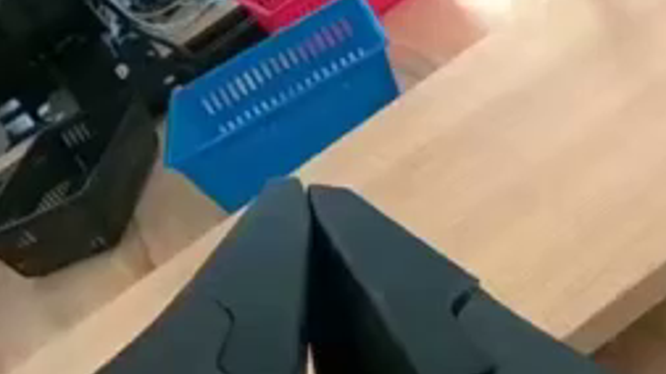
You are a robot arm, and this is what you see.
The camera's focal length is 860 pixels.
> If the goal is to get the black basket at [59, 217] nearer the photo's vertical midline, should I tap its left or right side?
left
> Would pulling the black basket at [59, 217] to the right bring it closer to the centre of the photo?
yes
